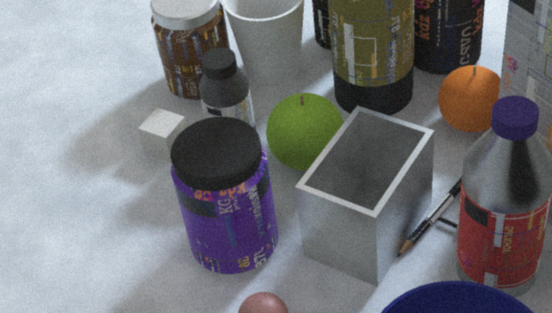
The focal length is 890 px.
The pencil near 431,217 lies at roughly 743 mm from the camera.
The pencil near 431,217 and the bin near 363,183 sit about 72 mm from each other.
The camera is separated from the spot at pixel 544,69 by 649 mm.
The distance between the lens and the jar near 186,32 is 825 mm.
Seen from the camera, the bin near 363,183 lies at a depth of 783 mm.
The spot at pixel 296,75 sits 897 mm from the camera.
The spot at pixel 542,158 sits 606 mm from the camera.
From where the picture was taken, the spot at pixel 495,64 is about 880 mm away.
